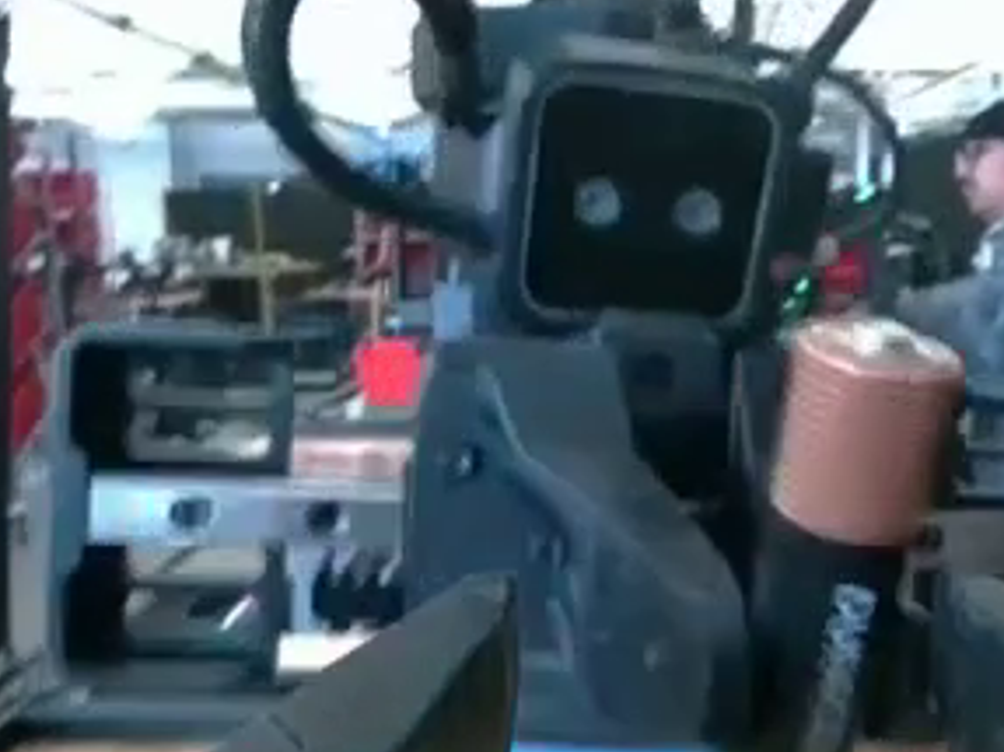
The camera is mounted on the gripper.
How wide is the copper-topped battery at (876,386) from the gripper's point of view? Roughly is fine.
approximately 17 millimetres
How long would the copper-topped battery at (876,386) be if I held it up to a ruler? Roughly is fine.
approximately 24 millimetres
